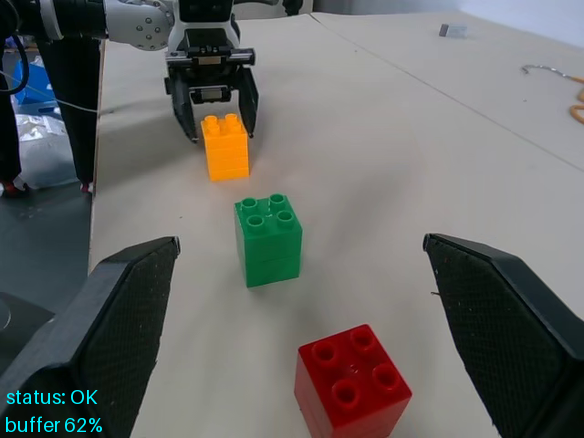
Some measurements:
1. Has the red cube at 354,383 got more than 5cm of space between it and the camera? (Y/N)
Y
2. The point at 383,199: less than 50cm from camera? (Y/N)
Y
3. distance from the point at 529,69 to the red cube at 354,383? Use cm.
~58.1cm
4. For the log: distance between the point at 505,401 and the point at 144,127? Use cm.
~36.9cm
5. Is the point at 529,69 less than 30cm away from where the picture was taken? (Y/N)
N
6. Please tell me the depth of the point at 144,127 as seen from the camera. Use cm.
~36.2cm
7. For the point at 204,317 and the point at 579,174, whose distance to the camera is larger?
the point at 579,174
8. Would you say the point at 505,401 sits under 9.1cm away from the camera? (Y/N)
Y
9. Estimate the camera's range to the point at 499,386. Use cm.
~7.0cm
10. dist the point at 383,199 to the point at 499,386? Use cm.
~21.1cm
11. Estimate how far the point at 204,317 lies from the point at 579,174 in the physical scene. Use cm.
~32.9cm
